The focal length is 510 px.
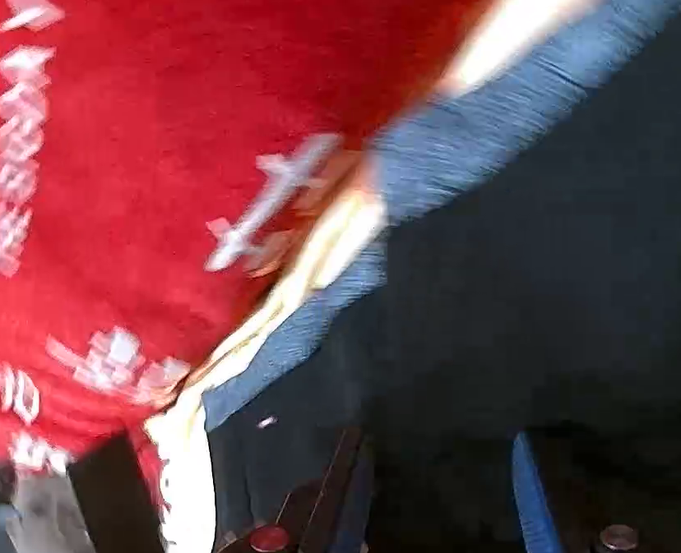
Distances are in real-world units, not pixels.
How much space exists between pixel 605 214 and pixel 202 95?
0.679ft

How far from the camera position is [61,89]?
255 millimetres

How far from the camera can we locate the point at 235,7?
20.4 cm

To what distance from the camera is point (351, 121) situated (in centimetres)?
26.1

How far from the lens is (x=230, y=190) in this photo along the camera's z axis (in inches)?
11.76

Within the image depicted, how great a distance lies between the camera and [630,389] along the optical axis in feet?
0.35

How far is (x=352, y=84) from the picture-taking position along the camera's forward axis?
9.39 inches

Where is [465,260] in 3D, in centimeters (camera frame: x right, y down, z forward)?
(3.8, -0.5, 15.0)

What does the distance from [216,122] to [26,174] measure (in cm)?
17.7

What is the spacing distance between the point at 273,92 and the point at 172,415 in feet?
1.69

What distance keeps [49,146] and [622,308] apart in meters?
0.34

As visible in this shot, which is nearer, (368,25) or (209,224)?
(368,25)

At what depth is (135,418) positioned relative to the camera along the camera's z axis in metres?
0.67

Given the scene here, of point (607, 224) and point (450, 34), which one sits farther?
point (450, 34)

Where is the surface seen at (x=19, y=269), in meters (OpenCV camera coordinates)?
(-0.309, -0.013, 0.413)

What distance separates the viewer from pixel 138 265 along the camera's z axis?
0.38m

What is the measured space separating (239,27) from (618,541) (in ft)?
0.78

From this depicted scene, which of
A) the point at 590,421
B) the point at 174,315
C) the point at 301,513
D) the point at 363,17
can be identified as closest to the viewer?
the point at 301,513

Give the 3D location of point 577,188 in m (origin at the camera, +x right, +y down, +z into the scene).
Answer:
(0.063, -0.025, 0.125)

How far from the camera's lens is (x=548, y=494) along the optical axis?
83 mm

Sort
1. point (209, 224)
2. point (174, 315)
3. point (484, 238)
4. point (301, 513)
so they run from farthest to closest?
point (174, 315)
point (209, 224)
point (484, 238)
point (301, 513)

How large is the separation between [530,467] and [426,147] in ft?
0.35

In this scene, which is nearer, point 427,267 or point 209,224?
point 427,267
